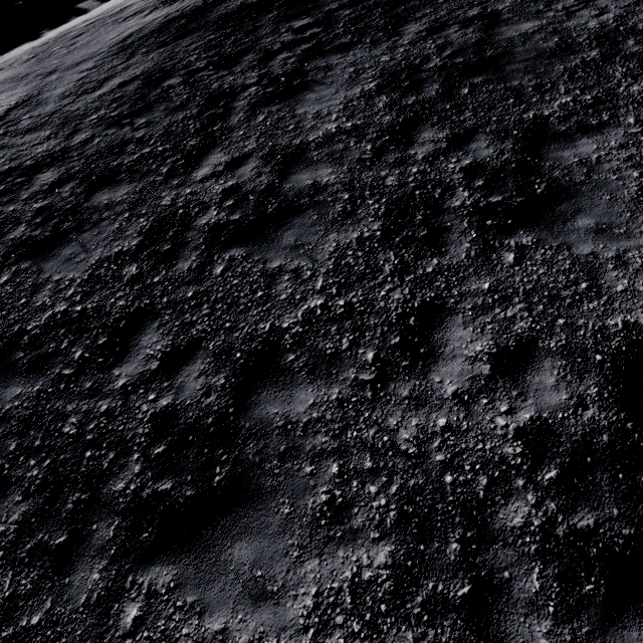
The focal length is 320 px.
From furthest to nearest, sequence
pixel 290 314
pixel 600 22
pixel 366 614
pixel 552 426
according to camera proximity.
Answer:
pixel 600 22 → pixel 290 314 → pixel 552 426 → pixel 366 614

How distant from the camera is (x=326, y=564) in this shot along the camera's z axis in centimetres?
303

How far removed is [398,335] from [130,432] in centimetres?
352

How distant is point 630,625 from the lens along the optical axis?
2.53 meters

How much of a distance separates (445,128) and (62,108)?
10281mm

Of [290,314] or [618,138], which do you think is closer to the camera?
[290,314]

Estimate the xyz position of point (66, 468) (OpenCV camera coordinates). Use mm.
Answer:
(-3076, 1778, 3883)

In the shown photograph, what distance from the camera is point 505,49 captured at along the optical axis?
6664mm

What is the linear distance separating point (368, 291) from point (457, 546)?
2908mm

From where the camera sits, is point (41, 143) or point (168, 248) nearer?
point (168, 248)

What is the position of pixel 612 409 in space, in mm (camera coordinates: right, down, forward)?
(2930, 885, 3238)

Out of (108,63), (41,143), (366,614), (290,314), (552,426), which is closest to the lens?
(366,614)

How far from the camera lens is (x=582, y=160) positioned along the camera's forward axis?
493 cm

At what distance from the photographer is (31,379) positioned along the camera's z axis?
180 inches

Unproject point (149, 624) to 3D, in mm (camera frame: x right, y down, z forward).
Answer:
(-1637, 2878, 3055)

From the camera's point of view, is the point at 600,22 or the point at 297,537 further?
the point at 600,22

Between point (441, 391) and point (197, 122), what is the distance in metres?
7.77

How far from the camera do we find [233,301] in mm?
4656

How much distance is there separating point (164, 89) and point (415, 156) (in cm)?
718

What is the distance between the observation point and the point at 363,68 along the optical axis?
7.23 metres

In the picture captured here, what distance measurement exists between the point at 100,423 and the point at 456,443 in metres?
4.26

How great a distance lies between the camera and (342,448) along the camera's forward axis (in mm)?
3479

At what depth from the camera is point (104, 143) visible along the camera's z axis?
300 inches
